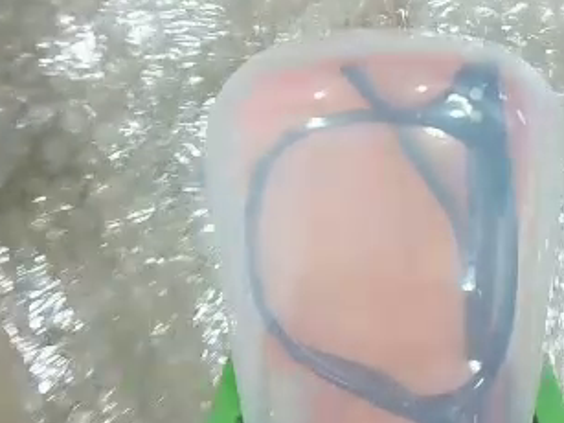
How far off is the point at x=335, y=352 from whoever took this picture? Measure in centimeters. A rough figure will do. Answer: The depth is 13 cm.
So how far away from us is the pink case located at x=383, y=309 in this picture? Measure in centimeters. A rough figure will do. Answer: It's 12 cm away.
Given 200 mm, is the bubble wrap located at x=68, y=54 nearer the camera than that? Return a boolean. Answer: True
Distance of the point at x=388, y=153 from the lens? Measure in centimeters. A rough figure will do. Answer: I'd say 12 cm.
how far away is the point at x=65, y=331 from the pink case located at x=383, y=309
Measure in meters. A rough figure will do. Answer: They're about 0.10 m apart.
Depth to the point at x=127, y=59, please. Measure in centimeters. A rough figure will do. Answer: Somewhere near 16 cm.
